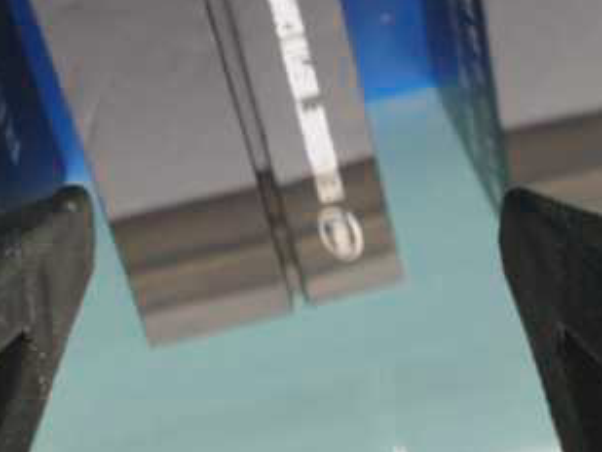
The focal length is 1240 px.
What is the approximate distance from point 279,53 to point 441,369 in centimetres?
7.4

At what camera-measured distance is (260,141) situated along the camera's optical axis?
0.240m

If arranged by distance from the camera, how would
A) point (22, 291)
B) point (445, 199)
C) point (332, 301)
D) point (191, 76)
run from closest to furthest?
point (22, 291)
point (191, 76)
point (332, 301)
point (445, 199)

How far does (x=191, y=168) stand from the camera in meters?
0.240

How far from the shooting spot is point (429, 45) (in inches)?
12.55

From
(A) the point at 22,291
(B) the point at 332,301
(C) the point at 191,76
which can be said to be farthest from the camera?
(B) the point at 332,301

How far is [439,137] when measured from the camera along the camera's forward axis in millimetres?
323

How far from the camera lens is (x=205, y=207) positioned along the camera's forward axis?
0.802ft

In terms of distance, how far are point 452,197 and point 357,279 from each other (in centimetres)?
5.5

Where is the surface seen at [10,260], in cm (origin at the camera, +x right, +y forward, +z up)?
(-3.2, 13.6, -0.4)

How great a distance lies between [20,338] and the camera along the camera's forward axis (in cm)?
14.3

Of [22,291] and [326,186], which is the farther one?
[326,186]

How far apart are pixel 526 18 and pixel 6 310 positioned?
13.0 cm

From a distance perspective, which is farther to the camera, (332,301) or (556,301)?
(332,301)

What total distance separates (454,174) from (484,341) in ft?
0.201

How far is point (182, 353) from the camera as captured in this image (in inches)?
11.03

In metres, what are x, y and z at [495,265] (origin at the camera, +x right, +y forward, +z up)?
(0.043, 0.278, -0.009)

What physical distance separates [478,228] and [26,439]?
16.2 cm

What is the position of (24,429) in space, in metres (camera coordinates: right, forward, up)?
(-0.032, 0.145, -0.024)

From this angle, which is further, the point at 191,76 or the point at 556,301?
the point at 191,76

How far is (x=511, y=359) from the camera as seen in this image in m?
0.253

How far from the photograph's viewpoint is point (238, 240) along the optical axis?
0.249 m

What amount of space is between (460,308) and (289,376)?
0.131 ft
